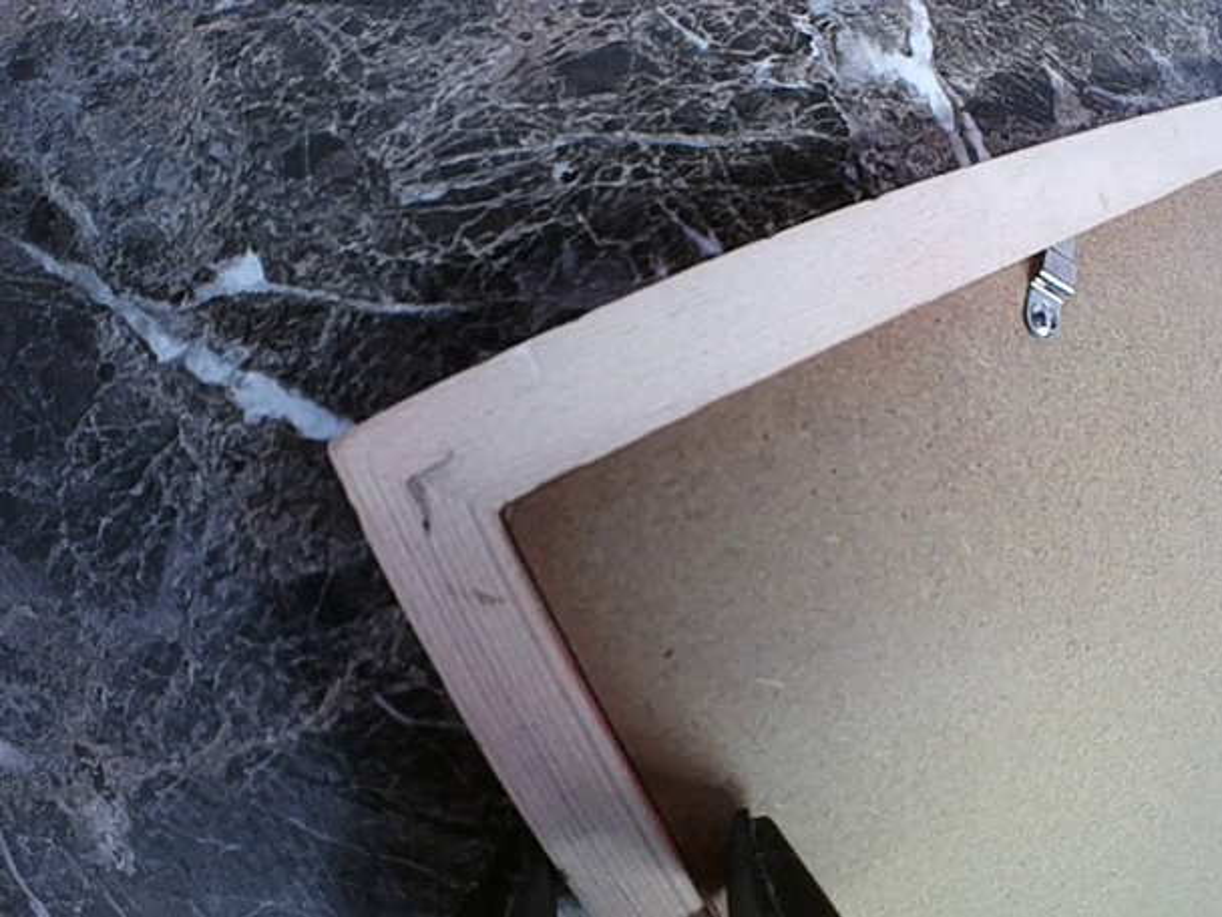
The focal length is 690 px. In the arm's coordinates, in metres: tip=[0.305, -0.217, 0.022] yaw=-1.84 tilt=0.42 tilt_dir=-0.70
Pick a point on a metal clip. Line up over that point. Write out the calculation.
Metal clip: pixel (1052, 286)
Where the gripper would land: (642, 851)
Error right in the picture ≈ 0.075 m
Error up in the picture ≈ 0.086 m
Picture right, in the arm's axes = (cos(yaw), sin(yaw)) = (cos(-1.84), sin(-1.84)) = (-0.266, -0.964)
Picture up, in the arm's axes = (-sin(yaw), cos(yaw)) = (0.964, -0.266)
Move = error right × picture right + error up × picture up = 0.075 × (-0.266, -0.964) + 0.086 × (0.964, -0.266) = (0.063, -0.095) m
Target = tip + move = (0.305, -0.217) + (0.063, -0.095) = (0.368, -0.312) m
Distance to move = √(0.063² + (-0.095)²) = 0.114 m
Lined up to begin with (within 0.02 m)? 0.114 ≥ 0.02, so no
